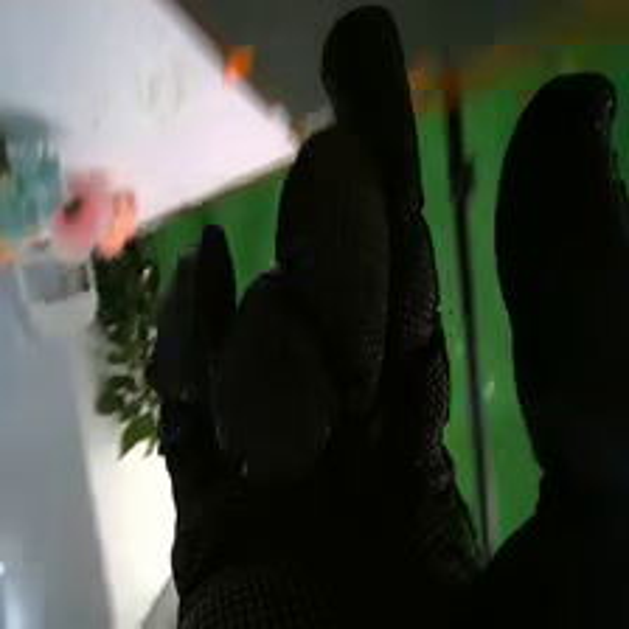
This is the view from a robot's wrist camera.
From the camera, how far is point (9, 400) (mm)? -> 2567
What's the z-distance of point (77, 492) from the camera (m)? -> 2.593
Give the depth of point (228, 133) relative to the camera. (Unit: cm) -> 26.4
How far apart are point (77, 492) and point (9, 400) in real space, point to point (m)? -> 0.682
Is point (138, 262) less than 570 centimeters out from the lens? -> Yep.
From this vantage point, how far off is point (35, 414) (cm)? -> 256.5
